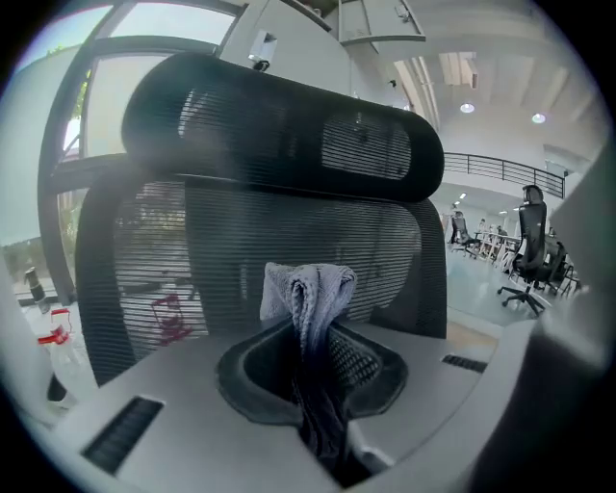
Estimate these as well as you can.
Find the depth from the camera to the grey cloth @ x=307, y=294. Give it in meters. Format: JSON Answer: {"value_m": 0.085}
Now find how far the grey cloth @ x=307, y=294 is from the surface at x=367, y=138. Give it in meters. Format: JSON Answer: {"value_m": 0.192}
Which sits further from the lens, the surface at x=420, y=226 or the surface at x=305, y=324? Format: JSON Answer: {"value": "surface at x=420, y=226"}
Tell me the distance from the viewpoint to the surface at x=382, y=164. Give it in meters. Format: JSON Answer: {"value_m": 0.170}
